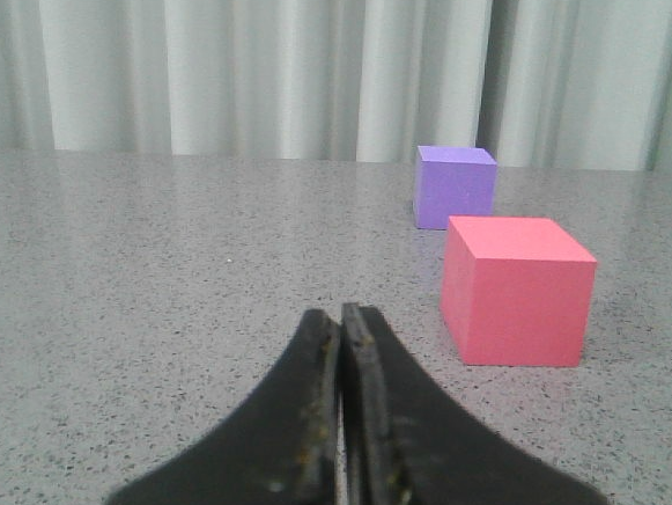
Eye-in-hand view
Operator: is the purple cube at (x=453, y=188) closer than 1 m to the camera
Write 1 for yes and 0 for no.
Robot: 1
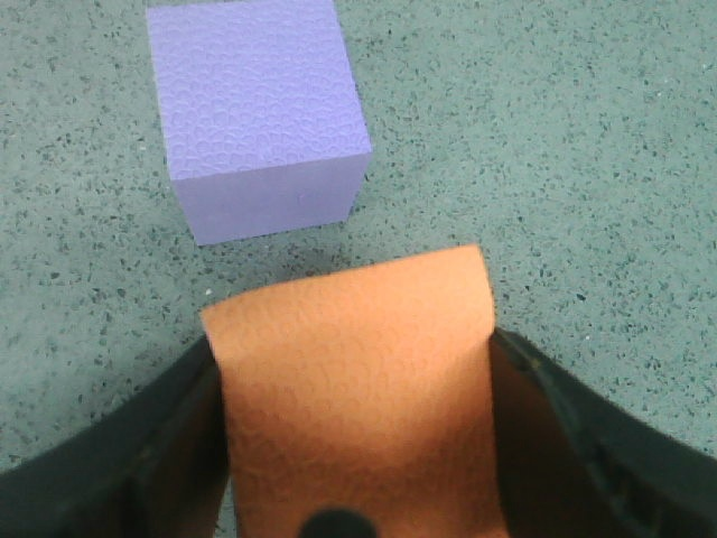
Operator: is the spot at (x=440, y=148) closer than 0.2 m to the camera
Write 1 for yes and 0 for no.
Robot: 0
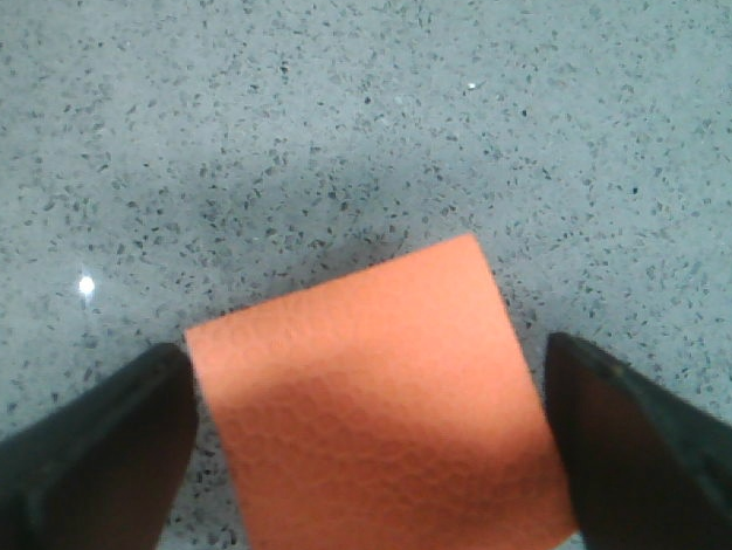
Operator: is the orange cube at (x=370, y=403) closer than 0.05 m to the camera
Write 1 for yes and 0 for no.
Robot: 0
